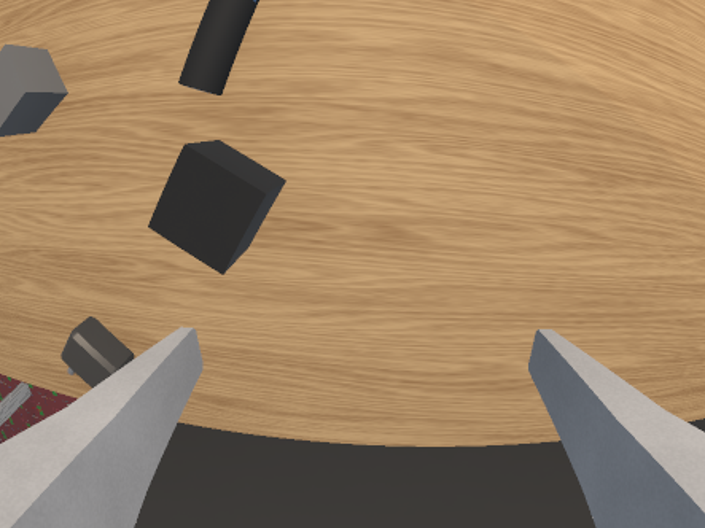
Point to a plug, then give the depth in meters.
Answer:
[94, 352], 0.166 meters

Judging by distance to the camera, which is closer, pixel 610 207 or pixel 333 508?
pixel 610 207

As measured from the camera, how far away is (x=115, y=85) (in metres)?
0.144

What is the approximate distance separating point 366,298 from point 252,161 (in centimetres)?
7.5

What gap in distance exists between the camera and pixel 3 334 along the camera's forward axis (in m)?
0.193

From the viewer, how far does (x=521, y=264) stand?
0.165 m

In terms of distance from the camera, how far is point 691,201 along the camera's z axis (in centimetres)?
15.0

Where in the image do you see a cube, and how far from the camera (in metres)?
(215, 202), 0.127 metres

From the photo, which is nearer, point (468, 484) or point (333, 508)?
point (333, 508)

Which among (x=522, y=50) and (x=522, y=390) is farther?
(x=522, y=390)

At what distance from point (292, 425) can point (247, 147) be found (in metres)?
0.140

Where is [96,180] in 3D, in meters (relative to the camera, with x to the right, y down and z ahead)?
(-0.120, -0.039, 0.159)

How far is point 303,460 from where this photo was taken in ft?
1.892

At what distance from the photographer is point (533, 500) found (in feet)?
1.614

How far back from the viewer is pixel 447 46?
0.448 ft

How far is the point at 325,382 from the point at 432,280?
0.235ft

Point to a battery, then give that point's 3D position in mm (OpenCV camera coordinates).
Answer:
(226, 23), at (-46, -86, 121)

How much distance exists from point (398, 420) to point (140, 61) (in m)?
0.211

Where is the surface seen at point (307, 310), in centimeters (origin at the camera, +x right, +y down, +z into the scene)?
(-2.0, 2.1, 17.6)

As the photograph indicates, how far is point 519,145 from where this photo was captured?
0.148 meters
